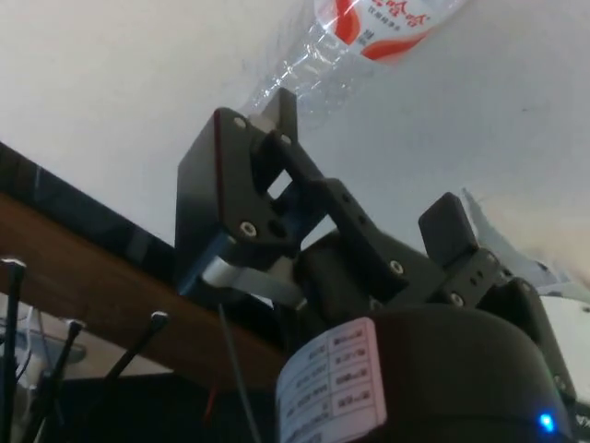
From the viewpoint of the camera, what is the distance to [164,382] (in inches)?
57.73

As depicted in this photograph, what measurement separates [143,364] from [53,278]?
51.9 cm

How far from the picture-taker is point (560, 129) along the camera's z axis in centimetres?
41.5

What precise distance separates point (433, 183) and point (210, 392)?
1.073m

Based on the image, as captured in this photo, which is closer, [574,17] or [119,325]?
[574,17]

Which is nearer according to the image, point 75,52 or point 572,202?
point 75,52

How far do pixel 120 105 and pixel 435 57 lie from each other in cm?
26.9

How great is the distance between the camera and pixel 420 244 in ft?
1.914

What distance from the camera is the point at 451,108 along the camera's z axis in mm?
419

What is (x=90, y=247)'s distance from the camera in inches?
33.21

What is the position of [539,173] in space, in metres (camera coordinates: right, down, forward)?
(0.198, -0.047, 0.460)

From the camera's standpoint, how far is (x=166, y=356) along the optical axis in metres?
1.245

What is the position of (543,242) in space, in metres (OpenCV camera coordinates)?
(0.229, 0.010, 0.525)

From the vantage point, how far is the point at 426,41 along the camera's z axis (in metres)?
0.374

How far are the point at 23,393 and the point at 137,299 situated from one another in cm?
78.3

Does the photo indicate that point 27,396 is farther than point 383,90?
Yes

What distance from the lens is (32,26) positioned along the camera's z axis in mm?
431

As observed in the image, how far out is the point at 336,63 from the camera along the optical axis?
1.080 ft

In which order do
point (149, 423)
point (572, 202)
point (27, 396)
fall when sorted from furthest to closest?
1. point (27, 396)
2. point (149, 423)
3. point (572, 202)

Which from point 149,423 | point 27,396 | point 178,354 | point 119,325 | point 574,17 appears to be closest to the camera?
point 574,17

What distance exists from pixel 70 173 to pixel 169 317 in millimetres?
481

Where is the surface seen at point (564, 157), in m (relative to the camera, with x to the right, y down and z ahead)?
(0.208, -0.057, 0.439)

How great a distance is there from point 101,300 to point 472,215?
730mm
